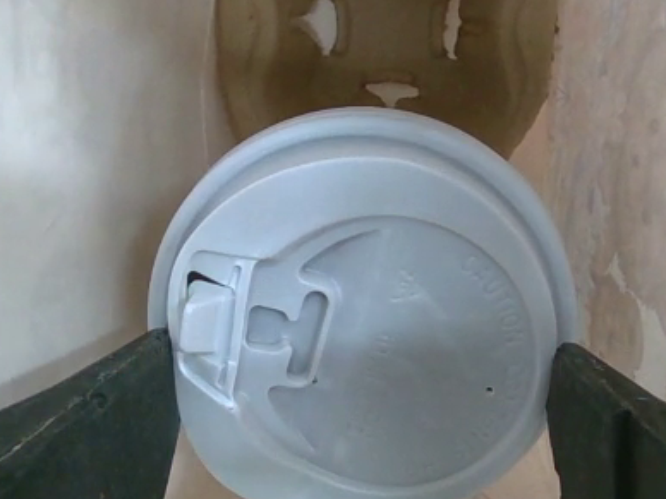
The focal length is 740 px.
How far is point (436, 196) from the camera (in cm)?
13.3
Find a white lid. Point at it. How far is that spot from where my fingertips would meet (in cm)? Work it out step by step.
Where the fingertips would meet: at (363, 352), depth ≈ 14.9 cm
White lid: at (361, 297), depth ≈ 13.8 cm
Forward = object depth − fingertip depth = 13.8 − 14.9 = -1.1 cm
Right of the fingertips ≈ 0.0 cm
Down from the fingertips ≈ -1.2 cm
Distance = √(forward² + right² + down²) = √((-1.1)² + 0.0² + (-1.2)²) = 1.6 cm
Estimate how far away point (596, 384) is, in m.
0.113
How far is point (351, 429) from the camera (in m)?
0.145
